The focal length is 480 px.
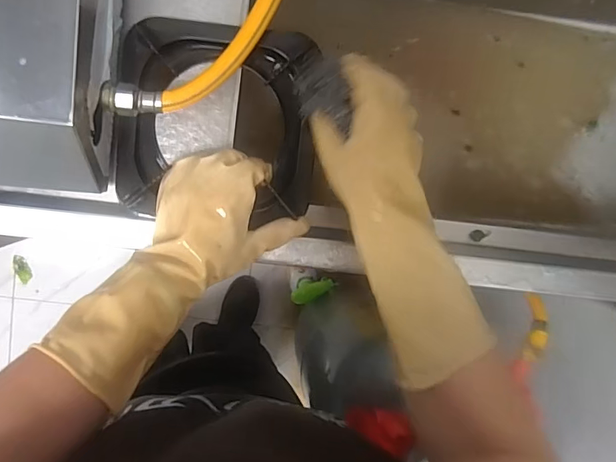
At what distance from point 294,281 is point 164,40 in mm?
778

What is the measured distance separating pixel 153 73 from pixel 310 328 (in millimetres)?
665

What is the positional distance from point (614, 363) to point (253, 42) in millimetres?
608

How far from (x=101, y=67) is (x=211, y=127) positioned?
4.59 inches

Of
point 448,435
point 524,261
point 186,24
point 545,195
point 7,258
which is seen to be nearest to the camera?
point 448,435

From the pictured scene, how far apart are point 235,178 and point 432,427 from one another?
0.235 meters

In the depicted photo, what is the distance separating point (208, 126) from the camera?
0.443 m

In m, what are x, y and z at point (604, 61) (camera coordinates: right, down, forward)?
(0.353, -0.207, 0.623)

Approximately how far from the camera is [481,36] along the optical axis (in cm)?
60.0

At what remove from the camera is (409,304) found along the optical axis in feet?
1.210

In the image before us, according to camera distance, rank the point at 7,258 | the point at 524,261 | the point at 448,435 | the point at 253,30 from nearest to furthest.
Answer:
1. the point at 448,435
2. the point at 253,30
3. the point at 524,261
4. the point at 7,258

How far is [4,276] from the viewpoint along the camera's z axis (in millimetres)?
1228

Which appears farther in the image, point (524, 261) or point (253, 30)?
point (524, 261)

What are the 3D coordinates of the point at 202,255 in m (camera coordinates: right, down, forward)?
(-0.089, 0.020, 0.391)

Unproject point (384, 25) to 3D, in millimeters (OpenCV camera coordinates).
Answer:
(85, -239, 570)

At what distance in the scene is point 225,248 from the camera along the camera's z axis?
15.81 inches

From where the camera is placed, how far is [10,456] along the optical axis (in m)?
0.266

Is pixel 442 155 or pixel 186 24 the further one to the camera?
pixel 442 155

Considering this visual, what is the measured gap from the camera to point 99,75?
350 mm

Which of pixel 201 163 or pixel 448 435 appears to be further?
pixel 201 163

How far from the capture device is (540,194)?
635 millimetres

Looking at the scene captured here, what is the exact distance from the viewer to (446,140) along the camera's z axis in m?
0.628

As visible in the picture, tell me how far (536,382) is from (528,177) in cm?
33.2
